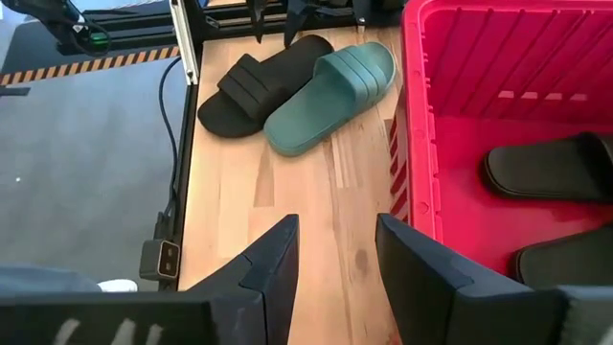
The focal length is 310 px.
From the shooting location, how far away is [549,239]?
0.42 meters

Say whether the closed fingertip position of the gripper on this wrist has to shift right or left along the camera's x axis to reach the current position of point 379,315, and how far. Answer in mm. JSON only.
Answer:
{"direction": "right", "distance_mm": 77}

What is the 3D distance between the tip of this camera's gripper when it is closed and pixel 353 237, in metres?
0.34

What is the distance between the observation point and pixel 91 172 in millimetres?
1467

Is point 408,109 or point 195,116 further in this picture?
point 195,116

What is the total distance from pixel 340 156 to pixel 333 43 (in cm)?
24.2

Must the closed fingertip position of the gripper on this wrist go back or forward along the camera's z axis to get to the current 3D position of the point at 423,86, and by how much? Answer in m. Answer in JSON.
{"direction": "forward", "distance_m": 0.164}

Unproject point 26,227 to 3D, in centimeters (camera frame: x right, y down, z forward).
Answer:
(-127.7, 24.1, 137.6)

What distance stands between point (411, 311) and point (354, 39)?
588 millimetres

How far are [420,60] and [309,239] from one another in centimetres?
26.9

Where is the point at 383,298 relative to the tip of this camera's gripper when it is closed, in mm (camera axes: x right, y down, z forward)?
(84, 144, 295)

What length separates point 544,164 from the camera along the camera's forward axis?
17.24 inches

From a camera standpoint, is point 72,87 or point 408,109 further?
point 72,87

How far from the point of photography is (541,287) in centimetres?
38.6

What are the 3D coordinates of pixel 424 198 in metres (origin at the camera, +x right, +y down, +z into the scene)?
(0.087, 0.019, 0.237)

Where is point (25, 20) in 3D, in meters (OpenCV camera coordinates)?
(-1.847, -0.988, 1.991)

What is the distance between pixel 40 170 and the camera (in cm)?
149.8

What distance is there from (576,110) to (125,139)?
1.70m

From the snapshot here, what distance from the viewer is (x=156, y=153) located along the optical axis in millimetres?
1486

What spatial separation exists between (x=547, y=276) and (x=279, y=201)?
36.6 cm

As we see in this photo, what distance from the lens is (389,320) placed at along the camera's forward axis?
15.50 inches

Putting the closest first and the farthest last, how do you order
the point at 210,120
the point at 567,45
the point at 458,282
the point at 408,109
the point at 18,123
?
the point at 458,282 → the point at 408,109 → the point at 567,45 → the point at 210,120 → the point at 18,123

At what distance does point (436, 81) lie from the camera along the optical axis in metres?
0.42

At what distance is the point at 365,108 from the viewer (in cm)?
49.5

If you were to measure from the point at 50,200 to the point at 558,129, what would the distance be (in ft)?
6.12

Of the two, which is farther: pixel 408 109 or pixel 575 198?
pixel 575 198

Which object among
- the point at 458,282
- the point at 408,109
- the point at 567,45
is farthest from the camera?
the point at 567,45
